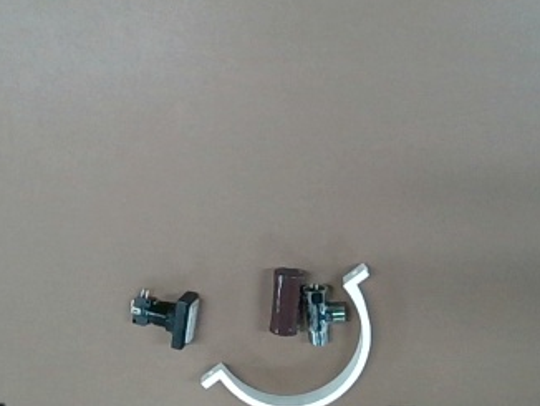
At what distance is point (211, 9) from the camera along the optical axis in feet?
1.94

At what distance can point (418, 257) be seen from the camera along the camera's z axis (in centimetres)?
62.8

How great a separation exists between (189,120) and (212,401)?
28.8 centimetres

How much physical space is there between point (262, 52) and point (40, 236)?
0.28 m

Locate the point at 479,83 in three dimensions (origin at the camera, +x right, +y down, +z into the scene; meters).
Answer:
(0.192, -0.110, 0.599)

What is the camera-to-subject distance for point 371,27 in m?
0.59

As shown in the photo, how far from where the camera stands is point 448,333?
0.64 metres

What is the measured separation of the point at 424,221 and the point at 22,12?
43.2 centimetres

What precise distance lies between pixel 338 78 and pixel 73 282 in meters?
0.33

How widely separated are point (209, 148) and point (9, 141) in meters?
0.20

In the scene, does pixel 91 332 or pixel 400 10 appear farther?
pixel 91 332

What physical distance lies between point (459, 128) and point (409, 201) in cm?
8.1

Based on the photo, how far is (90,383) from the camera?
659 millimetres

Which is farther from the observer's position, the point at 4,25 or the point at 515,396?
the point at 515,396

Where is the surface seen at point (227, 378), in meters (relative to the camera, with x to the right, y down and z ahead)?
(-0.043, 0.174, 0.637)

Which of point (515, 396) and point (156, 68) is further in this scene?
point (515, 396)

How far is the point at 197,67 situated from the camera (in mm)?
602

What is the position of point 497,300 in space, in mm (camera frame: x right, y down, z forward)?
(220, 95, 634)

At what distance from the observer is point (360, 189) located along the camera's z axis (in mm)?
618

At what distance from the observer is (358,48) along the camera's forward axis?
0.59 m

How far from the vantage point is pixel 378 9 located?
1.933 ft
